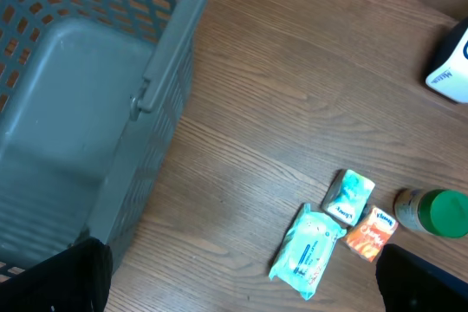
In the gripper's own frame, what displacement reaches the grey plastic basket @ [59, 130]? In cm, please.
left by 27.1, down by 7.4, forward by 31.7

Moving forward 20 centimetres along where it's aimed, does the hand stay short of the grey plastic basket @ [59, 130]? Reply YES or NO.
YES

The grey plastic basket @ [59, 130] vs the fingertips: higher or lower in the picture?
higher

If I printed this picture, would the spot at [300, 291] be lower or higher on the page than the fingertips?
lower

